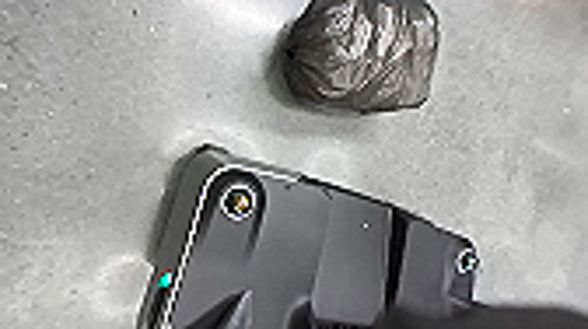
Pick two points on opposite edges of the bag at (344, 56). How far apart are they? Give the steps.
Real size ~ 32.3 cm
Edge pixels: (288, 56), (435, 56)
Size in pixels = 435 - 288 = 147 px
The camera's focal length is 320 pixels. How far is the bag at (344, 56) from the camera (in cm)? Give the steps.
Distance from the camera = focal length * real size / size in pixels = 320 * 32.3 / 147 = 70.3 cm
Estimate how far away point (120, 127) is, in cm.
69.6
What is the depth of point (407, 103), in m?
0.754
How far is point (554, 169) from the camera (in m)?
1.359
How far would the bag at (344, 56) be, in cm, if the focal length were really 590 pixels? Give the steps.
Distance from the camera = focal length * real size / size in pixels = 590 * 32.3 / 147 = 129.6 cm
